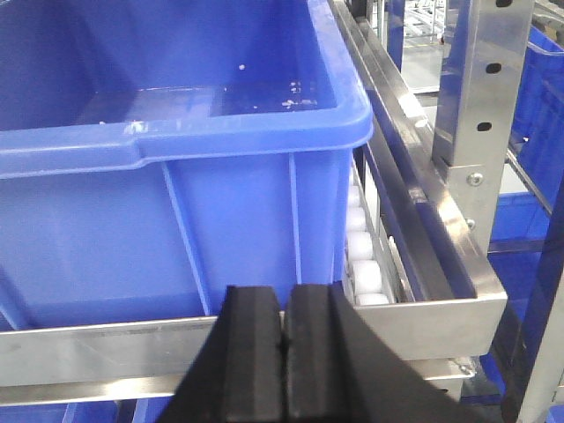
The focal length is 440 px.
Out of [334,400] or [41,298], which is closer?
[334,400]

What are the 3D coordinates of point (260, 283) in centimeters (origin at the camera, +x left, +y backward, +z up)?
(1.4, -29.8, -5.9)

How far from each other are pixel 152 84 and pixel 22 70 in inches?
8.10

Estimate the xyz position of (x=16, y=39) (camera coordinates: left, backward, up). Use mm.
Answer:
(291, -484, 175)

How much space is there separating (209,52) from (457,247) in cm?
46.6

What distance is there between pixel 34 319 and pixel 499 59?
40.9 centimetres

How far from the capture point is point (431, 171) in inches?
16.71

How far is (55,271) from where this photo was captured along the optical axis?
286 mm

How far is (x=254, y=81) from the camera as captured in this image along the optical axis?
672mm

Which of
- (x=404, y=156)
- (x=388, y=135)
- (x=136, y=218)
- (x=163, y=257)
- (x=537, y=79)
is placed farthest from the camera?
(x=537, y=79)

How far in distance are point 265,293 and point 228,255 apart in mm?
177

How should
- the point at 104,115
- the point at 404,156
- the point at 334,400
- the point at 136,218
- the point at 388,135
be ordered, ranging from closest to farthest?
the point at 334,400 < the point at 136,218 < the point at 404,156 < the point at 388,135 < the point at 104,115

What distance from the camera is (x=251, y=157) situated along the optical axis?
0.235 metres

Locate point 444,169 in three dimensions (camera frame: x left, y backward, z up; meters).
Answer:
(-0.155, -0.412, 0.026)

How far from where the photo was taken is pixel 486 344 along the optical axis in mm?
321

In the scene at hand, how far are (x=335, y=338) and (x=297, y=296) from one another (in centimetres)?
1.9

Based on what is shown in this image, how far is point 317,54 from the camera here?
311 mm

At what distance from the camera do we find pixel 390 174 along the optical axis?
1.621 feet

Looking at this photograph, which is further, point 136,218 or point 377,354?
point 136,218

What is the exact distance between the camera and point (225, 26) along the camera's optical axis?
2.053 feet

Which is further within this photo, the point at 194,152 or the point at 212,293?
the point at 212,293

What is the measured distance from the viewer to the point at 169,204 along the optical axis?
0.827 ft

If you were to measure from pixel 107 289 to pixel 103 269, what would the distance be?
0.067 ft
